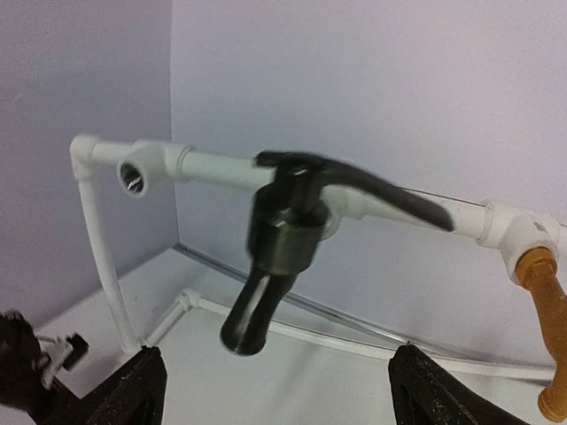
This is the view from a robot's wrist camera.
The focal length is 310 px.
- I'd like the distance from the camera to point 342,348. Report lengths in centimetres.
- About 52.7 cm
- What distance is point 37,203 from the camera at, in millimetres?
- About 462 mm
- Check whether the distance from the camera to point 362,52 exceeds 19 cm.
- Yes
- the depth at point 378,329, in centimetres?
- About 60.1 cm
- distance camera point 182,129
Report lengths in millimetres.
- About 698 mm
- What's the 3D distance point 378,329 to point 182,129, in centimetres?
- About 64.4 cm
